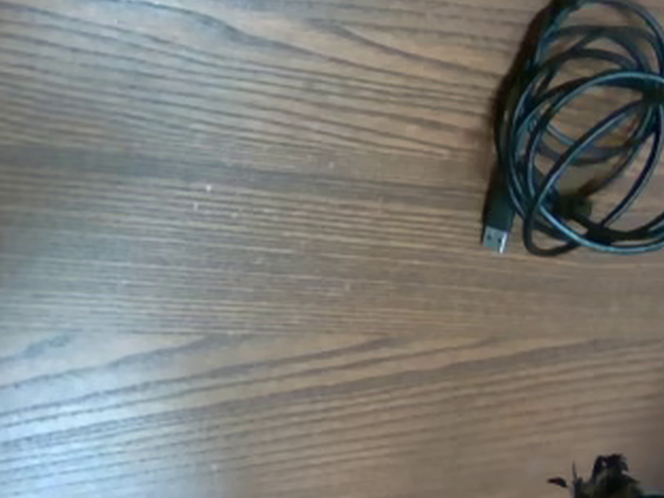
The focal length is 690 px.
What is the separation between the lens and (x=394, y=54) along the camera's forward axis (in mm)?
350

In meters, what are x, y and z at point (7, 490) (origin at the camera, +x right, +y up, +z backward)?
(-0.168, -0.126, -0.341)

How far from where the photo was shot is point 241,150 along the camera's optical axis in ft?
1.095

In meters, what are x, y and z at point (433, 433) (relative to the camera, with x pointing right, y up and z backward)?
(0.062, -0.116, -0.443)

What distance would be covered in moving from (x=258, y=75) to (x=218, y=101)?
2.3 cm

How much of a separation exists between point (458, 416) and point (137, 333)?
0.216 m

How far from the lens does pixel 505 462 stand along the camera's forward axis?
47.7 cm

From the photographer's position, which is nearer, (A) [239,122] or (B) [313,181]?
(A) [239,122]

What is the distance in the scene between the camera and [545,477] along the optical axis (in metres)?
0.499

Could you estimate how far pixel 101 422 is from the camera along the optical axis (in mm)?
350

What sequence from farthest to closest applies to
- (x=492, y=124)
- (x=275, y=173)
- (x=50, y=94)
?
1. (x=492, y=124)
2. (x=275, y=173)
3. (x=50, y=94)

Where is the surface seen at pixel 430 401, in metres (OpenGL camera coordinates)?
(0.060, -0.094, -0.434)

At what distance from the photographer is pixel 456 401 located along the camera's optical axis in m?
0.442

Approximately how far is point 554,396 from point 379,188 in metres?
0.206

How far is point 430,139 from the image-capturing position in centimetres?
37.4

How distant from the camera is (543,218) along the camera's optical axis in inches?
14.68

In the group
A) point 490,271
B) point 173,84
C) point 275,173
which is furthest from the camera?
point 490,271

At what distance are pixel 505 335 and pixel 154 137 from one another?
25.0 centimetres

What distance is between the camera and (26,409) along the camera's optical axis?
1.086 feet

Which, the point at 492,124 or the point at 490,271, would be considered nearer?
the point at 492,124

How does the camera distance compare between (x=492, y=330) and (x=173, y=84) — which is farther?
(x=492, y=330)

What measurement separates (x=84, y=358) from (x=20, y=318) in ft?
0.125

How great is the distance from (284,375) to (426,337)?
0.090 m
